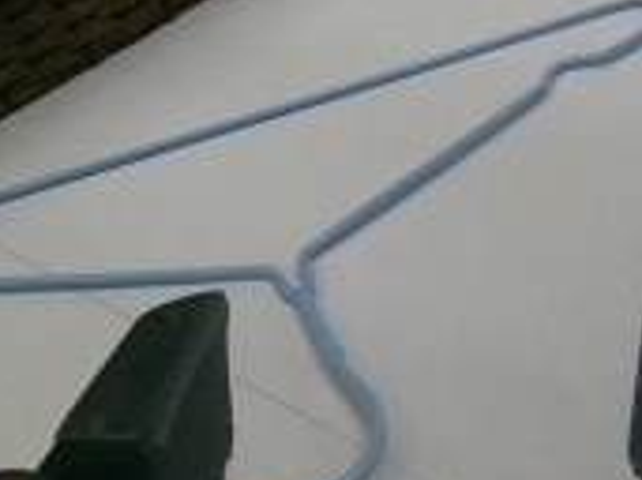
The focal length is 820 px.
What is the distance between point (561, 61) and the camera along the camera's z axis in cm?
34.1

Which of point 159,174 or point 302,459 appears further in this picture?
point 159,174

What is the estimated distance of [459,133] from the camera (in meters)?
0.321

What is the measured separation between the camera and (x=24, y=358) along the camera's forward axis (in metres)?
0.265

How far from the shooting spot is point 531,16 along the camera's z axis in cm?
38.4

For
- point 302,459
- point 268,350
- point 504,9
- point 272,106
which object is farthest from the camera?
point 504,9

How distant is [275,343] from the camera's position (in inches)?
9.82

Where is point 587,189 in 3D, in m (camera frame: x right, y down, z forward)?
(0.092, -0.017, 0.280)

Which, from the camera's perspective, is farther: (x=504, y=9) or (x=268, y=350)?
(x=504, y=9)

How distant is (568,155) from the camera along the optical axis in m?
0.297

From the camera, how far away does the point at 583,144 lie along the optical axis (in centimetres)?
30.1

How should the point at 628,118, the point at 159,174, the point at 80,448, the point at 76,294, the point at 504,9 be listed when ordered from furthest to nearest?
the point at 504,9, the point at 159,174, the point at 628,118, the point at 76,294, the point at 80,448

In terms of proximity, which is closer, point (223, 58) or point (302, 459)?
point (302, 459)

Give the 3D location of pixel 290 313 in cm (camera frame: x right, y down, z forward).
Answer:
(-0.9, 2.4, 25.9)

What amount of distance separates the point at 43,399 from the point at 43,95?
202 mm

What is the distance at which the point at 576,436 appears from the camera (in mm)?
203

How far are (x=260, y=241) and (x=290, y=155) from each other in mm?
52

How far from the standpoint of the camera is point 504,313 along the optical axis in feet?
0.794

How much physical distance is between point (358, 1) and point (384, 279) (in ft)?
0.697

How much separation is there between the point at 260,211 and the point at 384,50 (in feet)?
0.399

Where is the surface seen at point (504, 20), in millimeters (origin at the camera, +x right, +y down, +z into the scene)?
(86, -101, 384)

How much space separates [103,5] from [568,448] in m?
0.320

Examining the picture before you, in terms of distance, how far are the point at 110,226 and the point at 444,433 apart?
0.526 ft
